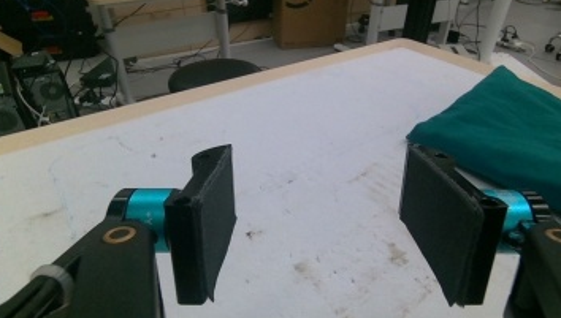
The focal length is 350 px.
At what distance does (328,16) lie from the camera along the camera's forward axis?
8.594ft

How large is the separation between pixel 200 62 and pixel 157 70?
4.232 feet

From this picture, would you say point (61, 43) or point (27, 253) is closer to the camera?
point (27, 253)

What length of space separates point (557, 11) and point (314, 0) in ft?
9.455

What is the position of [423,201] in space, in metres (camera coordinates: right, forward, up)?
(0.040, 0.096, -0.012)

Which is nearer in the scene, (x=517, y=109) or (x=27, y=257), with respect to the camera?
(x=27, y=257)

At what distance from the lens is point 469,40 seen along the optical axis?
2736 millimetres

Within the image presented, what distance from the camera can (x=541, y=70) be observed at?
2399 mm

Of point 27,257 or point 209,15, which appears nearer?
point 27,257

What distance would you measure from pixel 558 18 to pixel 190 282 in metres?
4.561

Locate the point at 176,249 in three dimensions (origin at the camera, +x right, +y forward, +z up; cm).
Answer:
(-2.4, 7.8, -2.1)

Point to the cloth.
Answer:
[531, 144]

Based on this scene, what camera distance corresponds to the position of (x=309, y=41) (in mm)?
2688

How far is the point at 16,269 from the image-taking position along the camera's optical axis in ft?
0.836

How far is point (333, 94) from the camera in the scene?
497 mm

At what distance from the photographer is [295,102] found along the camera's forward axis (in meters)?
0.476

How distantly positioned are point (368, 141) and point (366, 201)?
10.3 centimetres

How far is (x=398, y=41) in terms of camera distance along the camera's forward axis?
28.62 inches
